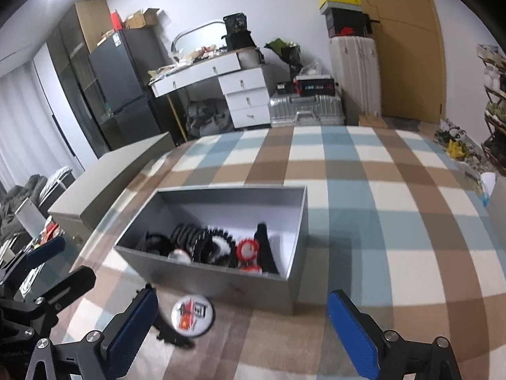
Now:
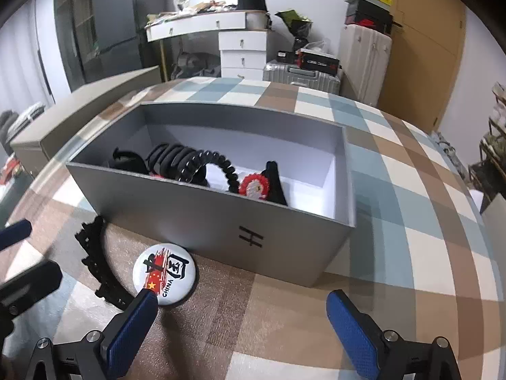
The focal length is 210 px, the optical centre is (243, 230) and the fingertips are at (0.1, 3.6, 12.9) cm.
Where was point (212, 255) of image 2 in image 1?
[223, 300]
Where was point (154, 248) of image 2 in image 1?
[184, 298]
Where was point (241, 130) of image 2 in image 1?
[236, 203]
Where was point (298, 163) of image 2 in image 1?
[282, 220]
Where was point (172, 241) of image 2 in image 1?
[196, 293]
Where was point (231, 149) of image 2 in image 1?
[231, 217]
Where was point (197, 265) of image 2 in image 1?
[214, 307]
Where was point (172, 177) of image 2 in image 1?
[189, 250]
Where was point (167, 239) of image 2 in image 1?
[193, 292]
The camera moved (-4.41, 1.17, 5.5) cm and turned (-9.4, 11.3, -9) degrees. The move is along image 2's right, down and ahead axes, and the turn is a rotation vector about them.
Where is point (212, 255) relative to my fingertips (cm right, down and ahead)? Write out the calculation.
Same point in image 1: (223, 300)
Lens distortion: small
Corrected for the turn = (223, 300) rotated by (9.4, -11.3, 9) degrees = (173, 258)
Disparity in x = 173 - 212 = -39 px
Pixels from centre = 173 - 243 = -70 px
Depth = (focal length × move right - pixels from centre × move ahead) / disparity = (210 × (-4.41) - (-70) × 5.5) / (-39) = (-926.1 - (-385)) / (-39) = -541.1 / (-39) = 13.9 cm
Right of the camera = (x - centre x) × depth / focal length = (212 - 243) × 13.9 / 210 = -2.1 cm
Down from the camera = (y - centre y) × depth / focal length = (255 - 230) × 13.9 / 210 = 1.7 cm
Offset = (right, down, depth) - fingertips = (-2.1, 1.7, 13.9) - (0.1, 3.6, 12.9) = (-2.2, -1.9, 1.0) cm
Would closing now pinch that exact spot? maybe
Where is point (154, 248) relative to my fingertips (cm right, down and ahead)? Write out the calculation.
Same point in image 1: (184, 298)
Lens distortion: small
Corrected for the turn = (184, 298) rotated by (9.4, -11.3, 9) degrees = (131, 252)
Disparity in x = 131 - 154 = -23 px
Pixels from centre = 131 - 243 = -112 px
Depth = (focal length × move right - pixels from centre × move ahead) / disparity = (210 × (-4.41) - (-112) × 5.5) / (-23) = (-926.1 - (-616)) / (-23) = -310.1 / (-23) = 13.5 cm
Right of the camera ≈ -6.1 cm
Down from the camera ≈ 1.2 cm
Offset = (right, down, depth) - fingertips = (-6.1, 1.2, 13.5) - (0.1, 3.6, 12.9) = (-6.2, -2.4, 0.6) cm
Would closing now pinch that exact spot? no
